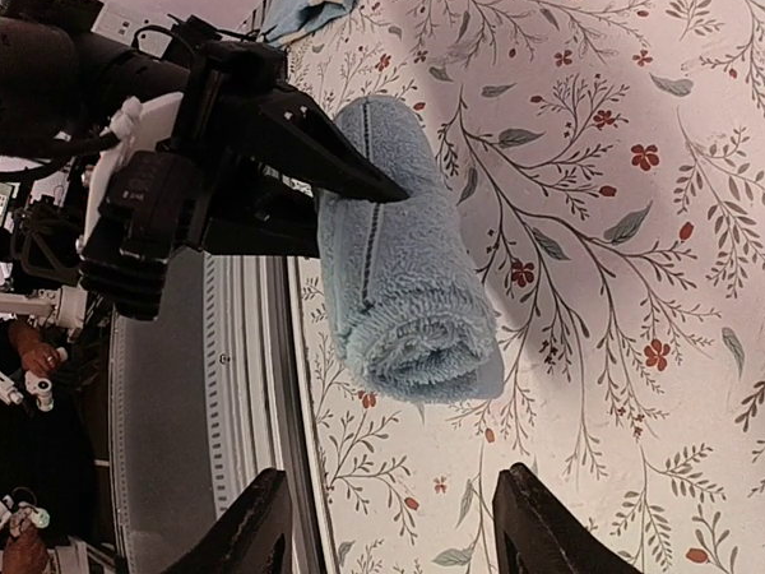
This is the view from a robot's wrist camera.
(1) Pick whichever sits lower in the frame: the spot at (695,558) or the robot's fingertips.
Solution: In the frame, the spot at (695,558) appears lower than the robot's fingertips.
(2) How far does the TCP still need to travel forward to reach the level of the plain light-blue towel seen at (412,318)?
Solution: Along the gripper's pointing direction, the plain light-blue towel seen at (412,318) lies ahead of the fingertips by 1.9 in.
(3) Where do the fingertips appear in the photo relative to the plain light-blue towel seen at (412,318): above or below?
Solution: In the photo, the fingertips are below the plain light-blue towel seen at (412,318).
